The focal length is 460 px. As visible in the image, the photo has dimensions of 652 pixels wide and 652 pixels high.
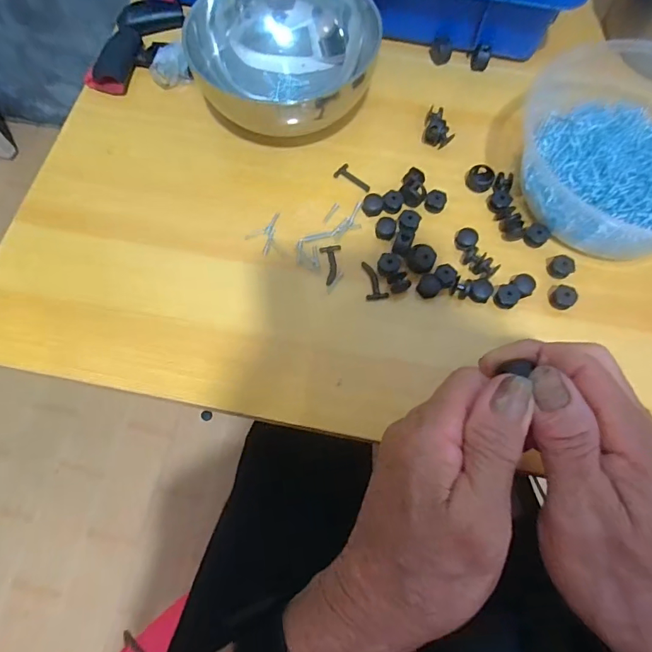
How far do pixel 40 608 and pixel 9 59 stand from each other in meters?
0.944

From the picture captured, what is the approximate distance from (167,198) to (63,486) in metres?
0.625

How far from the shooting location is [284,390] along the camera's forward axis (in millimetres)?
263

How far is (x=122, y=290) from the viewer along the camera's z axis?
0.291 metres

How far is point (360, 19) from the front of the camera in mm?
298

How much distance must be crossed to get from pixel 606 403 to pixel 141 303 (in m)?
0.253

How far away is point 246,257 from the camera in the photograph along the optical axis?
0.295 m

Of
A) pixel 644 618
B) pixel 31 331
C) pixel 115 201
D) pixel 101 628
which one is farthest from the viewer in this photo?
pixel 101 628

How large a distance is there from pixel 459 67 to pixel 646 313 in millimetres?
228

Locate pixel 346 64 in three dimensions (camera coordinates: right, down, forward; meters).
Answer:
(0.014, -0.175, 0.306)

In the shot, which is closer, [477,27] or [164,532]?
[477,27]

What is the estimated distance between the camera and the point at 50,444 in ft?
2.446

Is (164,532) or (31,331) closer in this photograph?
(31,331)

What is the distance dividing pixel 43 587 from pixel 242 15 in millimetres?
796

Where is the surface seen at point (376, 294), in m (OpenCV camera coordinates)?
(0.032, -0.019, 0.284)

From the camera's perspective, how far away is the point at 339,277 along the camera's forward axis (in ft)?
0.949

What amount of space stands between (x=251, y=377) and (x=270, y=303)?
0.048m

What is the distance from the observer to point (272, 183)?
0.316 m

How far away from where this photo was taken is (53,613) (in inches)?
26.18

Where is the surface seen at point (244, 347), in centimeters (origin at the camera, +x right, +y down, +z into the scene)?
(-4.9, 1.3, 27.4)

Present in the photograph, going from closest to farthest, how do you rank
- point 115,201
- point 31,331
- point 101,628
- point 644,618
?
1. point 644,618
2. point 31,331
3. point 115,201
4. point 101,628

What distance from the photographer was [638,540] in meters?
0.153

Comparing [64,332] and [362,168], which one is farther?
[362,168]
